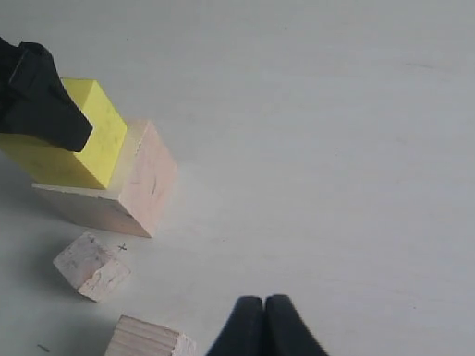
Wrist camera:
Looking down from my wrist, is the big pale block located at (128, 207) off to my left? Yes.
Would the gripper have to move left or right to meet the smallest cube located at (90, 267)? Left.
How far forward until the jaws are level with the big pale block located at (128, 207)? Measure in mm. 251 millimeters.
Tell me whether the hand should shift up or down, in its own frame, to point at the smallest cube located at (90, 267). Down.
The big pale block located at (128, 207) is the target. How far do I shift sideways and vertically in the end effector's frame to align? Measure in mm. Left by 105 millimeters, down by 61 millimeters.
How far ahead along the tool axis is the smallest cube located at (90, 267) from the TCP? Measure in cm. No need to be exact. 24 centimeters.
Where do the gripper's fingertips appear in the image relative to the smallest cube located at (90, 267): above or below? Below.
